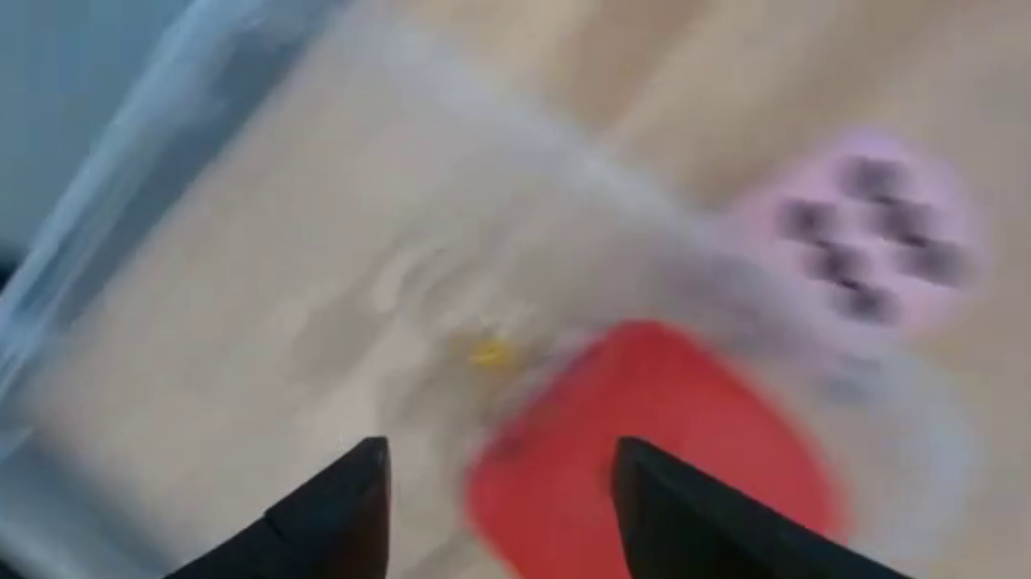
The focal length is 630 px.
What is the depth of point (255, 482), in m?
0.33
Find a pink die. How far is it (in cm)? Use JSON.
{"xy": [856, 226], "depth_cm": 31.7}
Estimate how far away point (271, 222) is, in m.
0.32
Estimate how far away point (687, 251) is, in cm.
31.9
